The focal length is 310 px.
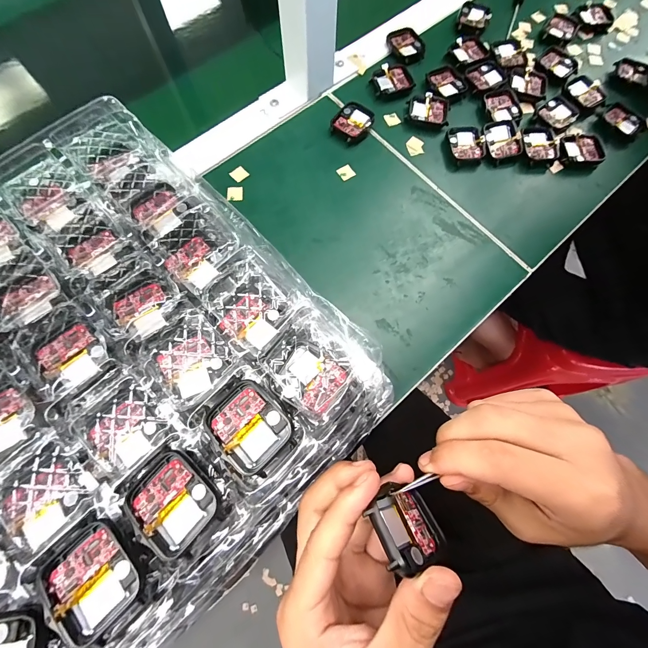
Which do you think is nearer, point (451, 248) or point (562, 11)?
point (451, 248)

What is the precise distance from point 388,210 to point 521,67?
248 mm

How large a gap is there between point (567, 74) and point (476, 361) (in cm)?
63.3

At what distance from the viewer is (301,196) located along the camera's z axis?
0.32 metres

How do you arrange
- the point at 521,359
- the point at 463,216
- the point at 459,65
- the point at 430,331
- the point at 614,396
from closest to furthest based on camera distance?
the point at 430,331 → the point at 463,216 → the point at 459,65 → the point at 521,359 → the point at 614,396

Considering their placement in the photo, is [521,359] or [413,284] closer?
[413,284]

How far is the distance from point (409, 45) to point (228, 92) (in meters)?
0.53

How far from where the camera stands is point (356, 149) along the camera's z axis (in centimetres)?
33.5

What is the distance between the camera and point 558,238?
0.31 m

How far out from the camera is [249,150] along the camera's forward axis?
33.0cm

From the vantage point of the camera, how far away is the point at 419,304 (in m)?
0.29

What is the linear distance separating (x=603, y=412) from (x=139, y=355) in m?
1.36

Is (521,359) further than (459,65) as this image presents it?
Yes

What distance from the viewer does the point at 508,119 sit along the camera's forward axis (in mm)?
340

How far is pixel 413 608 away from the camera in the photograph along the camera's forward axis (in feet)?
0.45

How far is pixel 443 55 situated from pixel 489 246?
0.828 feet

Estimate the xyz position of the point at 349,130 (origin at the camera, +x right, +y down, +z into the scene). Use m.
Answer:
(0.028, -0.207, 0.330)

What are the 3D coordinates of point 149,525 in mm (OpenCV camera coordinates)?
(-88, 101, 155)

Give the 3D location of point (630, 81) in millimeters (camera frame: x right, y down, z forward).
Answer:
(353, -279, 355)

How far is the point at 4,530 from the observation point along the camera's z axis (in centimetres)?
15.8

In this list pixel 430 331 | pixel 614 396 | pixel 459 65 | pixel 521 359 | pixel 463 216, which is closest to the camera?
pixel 430 331

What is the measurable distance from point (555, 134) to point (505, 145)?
0.06 meters

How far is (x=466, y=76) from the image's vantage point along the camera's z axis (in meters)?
0.35
